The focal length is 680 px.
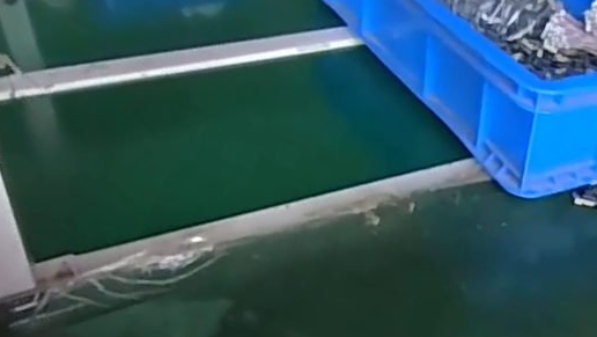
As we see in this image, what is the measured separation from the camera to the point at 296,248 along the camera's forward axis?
21.83 inches

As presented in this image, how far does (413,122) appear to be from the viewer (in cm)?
95.3

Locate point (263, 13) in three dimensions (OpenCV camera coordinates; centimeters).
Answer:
(-6.1, -29.1, 130.3)

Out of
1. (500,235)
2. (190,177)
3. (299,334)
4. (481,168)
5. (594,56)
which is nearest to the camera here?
(299,334)

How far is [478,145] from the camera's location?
647 millimetres

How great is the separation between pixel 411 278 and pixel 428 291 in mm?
17

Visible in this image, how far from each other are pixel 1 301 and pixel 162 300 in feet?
0.359

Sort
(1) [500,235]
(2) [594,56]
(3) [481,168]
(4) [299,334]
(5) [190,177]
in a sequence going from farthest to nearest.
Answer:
(5) [190,177]
(2) [594,56]
(3) [481,168]
(1) [500,235]
(4) [299,334]

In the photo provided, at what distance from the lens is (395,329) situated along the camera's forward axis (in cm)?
49.6

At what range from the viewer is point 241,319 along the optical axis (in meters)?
0.511

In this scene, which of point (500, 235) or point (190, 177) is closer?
point (500, 235)

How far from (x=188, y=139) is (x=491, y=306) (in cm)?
50.4

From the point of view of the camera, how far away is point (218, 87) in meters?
0.901

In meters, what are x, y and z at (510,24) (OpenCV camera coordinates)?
(0.270, -0.183, 0.837)

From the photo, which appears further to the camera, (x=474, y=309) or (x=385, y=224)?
(x=385, y=224)

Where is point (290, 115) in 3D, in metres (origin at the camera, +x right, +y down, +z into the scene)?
(-0.007, -0.073, 0.944)

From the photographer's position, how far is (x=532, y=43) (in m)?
0.859

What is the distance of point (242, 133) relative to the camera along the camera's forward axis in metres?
0.934

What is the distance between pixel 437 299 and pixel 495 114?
196 millimetres

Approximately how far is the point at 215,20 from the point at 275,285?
83.4 cm

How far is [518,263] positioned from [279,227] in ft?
0.671

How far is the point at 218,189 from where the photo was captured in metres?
0.938
